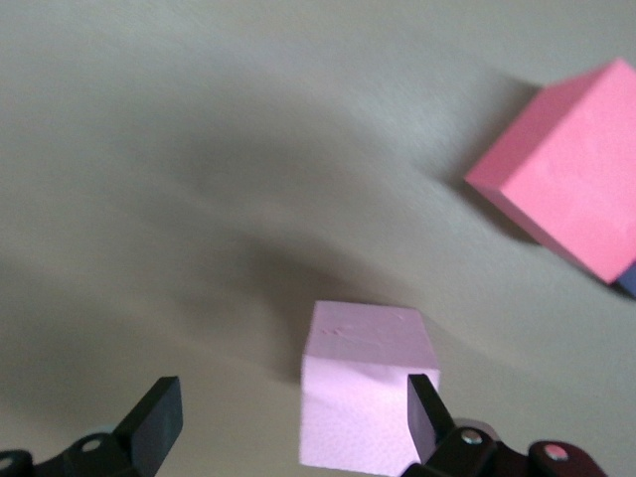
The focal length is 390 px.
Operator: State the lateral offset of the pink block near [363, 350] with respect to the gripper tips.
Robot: Right: 3.1 cm
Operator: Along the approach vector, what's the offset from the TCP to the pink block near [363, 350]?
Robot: 1.4 cm
